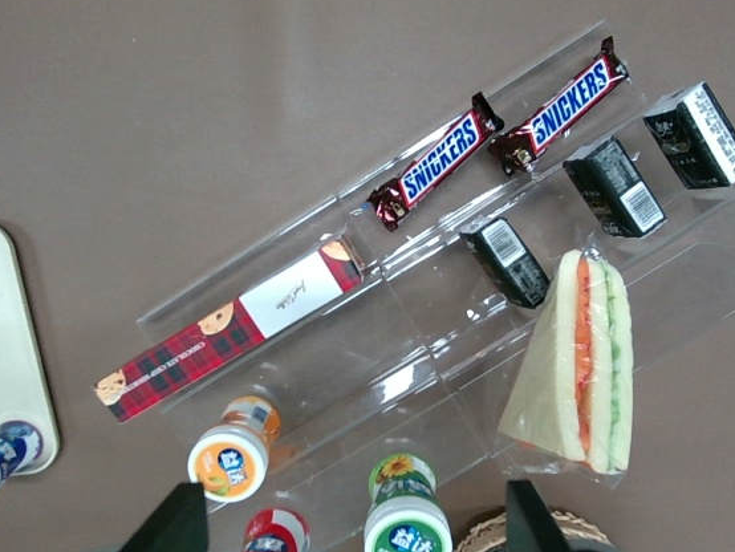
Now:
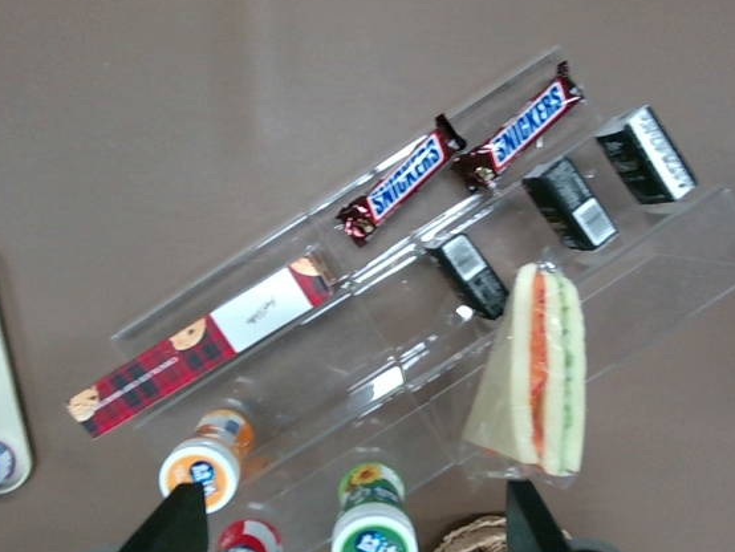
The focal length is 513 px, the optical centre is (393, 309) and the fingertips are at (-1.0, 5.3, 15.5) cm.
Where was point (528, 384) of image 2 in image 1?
[573, 377]
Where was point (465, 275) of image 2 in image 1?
[504, 261]
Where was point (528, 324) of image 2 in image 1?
[573, 313]
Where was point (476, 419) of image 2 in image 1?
[515, 412]
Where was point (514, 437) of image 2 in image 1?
[559, 432]
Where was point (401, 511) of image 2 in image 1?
[435, 505]
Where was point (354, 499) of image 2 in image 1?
[387, 492]
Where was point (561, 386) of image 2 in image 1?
[608, 380]
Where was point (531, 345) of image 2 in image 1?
[576, 336]
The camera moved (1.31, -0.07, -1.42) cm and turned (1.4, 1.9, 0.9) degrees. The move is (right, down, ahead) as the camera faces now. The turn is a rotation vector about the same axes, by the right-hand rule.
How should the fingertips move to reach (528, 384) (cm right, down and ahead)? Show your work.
Match in image 1: (573, 377)
Lens distortion: small
Without the rotation = (573, 377) rotated by (-1.4, -1.9, -0.9) degrees = (556, 386)
Shift in x = 556 - 528 = 28 px
Pixels from centre = 556 - 393 = 163 px
Depth = (focal length · move right - pixels from centre · move ahead) / shift = (513 · 1.31 - 163 · (-1.42)) / 28 = (672.03 - (-231.46)) / 28 = 903.49 / 28 = 32.3 cm
Right of the camera = (x - centre x) · depth / focal length = (528 - 393) · 32.3 / 513 = 8.5 cm
Down from the camera = (y - centre y) · depth / focal length = (384 - 309) · 32.3 / 513 = 4.7 cm
Offset = (right, down, depth) - fingertips = (8.5, 4.7, 32.3) - (-1.0, 5.3, 15.5) = (9.5, -0.6, 16.8) cm
If I closed now, would that point be between the fingertips? no
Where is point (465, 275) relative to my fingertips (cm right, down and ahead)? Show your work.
Match in image 1: (504, 261)
Lens distortion: small, but the parallax is too slight for a reliable depth
Estimated depth ≈ 38.8 cm
Right of the camera = (x - centre x) · depth / focal length = (465 - 393) · 38.8 / 513 = 5.4 cm
Down from the camera = (y - centre y) · depth / focal length = (275 - 309) · 38.8 / 513 = -2.6 cm
Offset = (right, down, depth) - fingertips = (5.4, -2.6, 38.8) - (-1.0, 5.3, 15.5) = (6.4, -7.9, 23.3) cm
If I closed now, would that point be between the fingertips? no
